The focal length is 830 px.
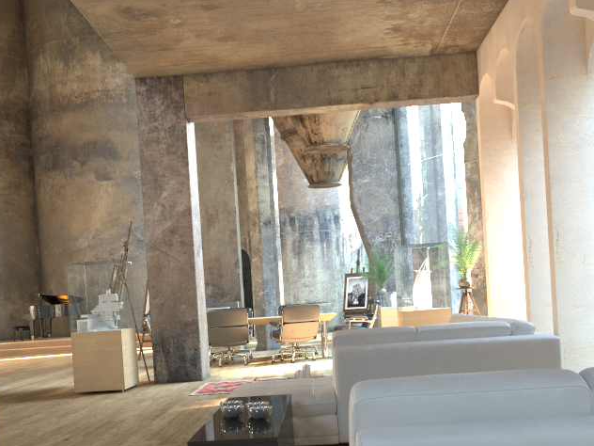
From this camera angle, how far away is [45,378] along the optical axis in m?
12.3

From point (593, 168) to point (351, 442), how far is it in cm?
629

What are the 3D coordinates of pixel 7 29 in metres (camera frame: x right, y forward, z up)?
(-8.86, 25.89, 5.85)

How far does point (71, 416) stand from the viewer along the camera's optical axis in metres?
7.37

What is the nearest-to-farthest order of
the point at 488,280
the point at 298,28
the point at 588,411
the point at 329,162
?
the point at 588,411, the point at 298,28, the point at 488,280, the point at 329,162

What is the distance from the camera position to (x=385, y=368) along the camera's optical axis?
492 centimetres

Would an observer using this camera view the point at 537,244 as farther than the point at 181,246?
No

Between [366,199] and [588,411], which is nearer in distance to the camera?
[588,411]

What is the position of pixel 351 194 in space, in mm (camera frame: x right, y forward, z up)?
(1110, 16954, 562)

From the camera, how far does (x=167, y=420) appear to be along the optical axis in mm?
6724

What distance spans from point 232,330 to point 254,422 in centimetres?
879

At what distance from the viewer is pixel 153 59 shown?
992 cm

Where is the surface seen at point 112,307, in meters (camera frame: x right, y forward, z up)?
(-5.67, 25.10, -2.58)

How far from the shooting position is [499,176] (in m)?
10.4

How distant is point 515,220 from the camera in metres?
10.4

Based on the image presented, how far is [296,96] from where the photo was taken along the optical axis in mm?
10550

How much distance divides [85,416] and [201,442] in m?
4.40

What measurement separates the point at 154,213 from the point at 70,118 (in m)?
15.1

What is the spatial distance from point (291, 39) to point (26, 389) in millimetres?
5564

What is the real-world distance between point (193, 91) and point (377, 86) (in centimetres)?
230

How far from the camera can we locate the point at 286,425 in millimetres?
4009

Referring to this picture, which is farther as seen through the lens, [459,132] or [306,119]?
[459,132]

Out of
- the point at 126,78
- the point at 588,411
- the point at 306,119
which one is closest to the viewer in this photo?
the point at 588,411
